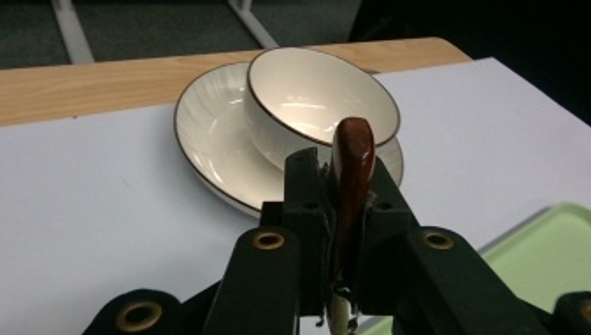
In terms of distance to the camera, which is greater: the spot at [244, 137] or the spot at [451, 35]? the spot at [451, 35]
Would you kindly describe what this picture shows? A dark gripper holds an object with a glossy reddish-brown end in front of a cream bowl resting on a matching plate, on a table covered with white paper.
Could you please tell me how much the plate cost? Sorry, the photo can't show that.
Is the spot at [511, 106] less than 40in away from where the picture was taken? yes
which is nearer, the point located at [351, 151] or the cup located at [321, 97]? the point located at [351, 151]
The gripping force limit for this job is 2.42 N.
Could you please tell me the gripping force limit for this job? The gripping force limit is 2.42 N.
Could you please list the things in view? I can see a bowl, a plate, a dark gripper, a held reddish-brown item, a light green item, white paper and a wooden table.
